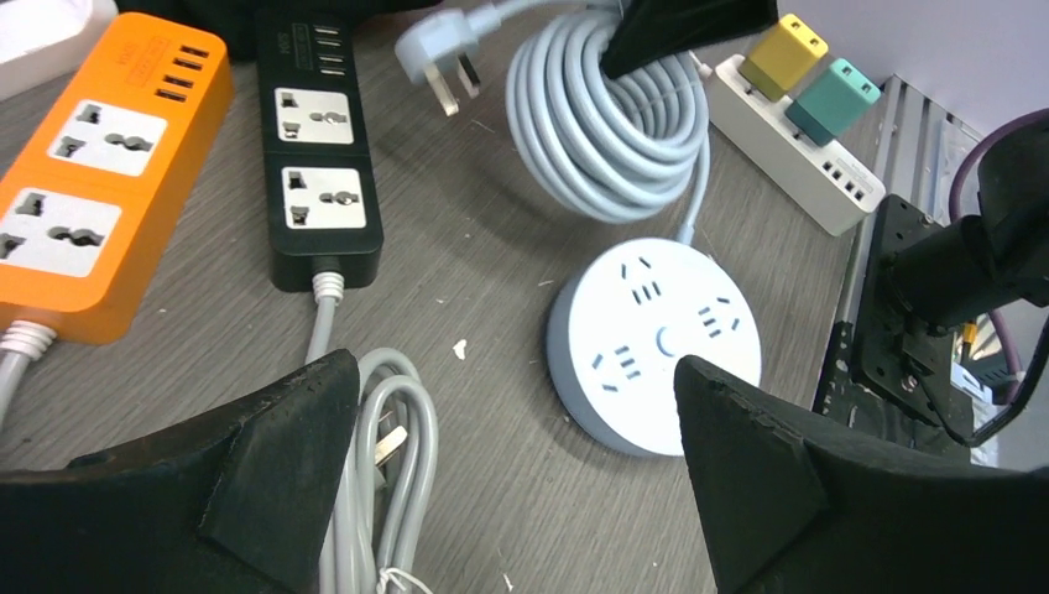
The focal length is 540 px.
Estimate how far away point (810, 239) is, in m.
0.396
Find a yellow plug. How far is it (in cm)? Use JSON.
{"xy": [788, 50], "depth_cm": 37.7}
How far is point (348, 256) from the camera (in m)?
0.237
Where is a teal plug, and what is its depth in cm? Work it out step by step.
Pixel: (839, 98)
Edges: (812, 82), (852, 123)
Apparent span = √((852 − 812)² + (123 − 82)²) = 57 px
Physical span ≈ 4.0 cm
Depth = focal length × physical span / apparent span = 540 × 4.0 / 57 = 37.9 cm
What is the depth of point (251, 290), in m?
0.245
